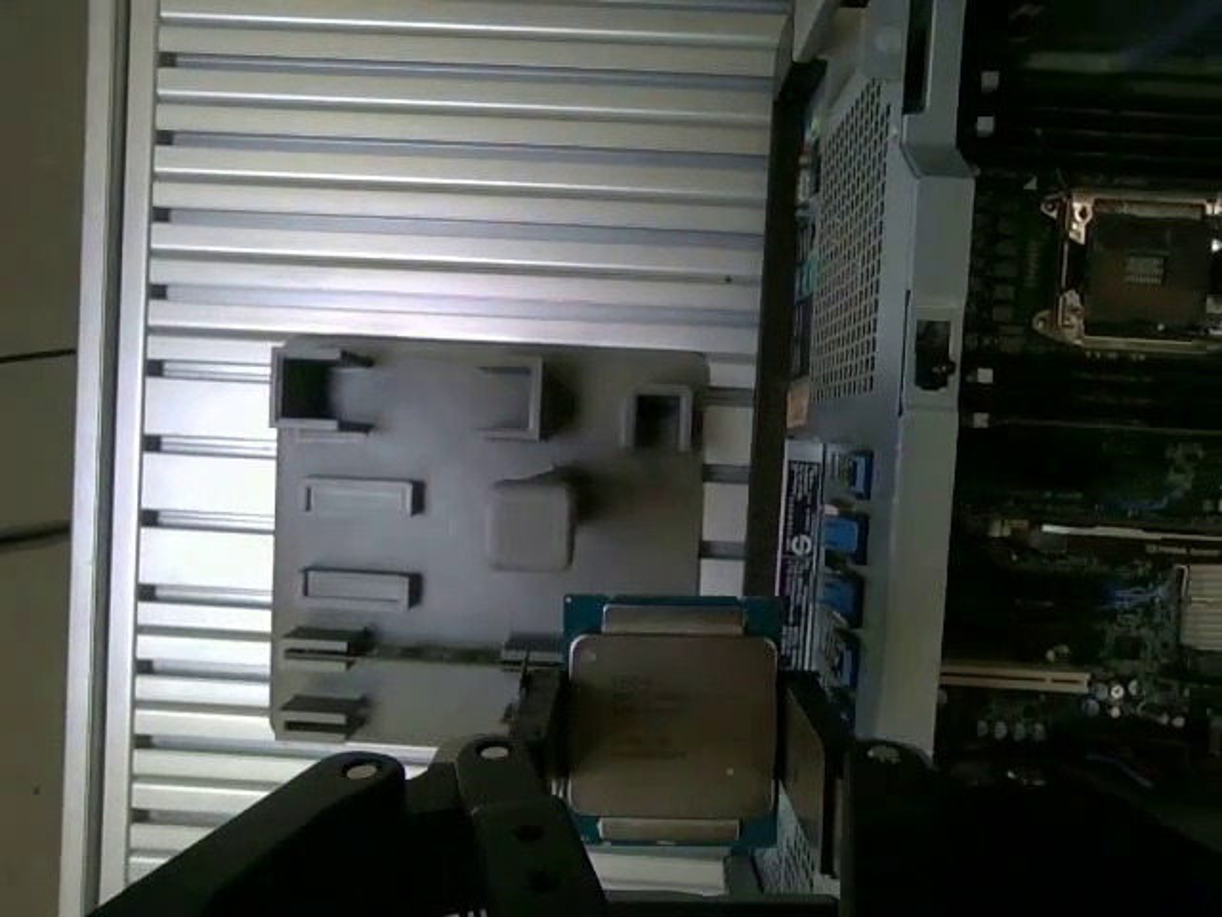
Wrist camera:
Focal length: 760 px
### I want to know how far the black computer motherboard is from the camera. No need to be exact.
Approx. 364 millimeters.

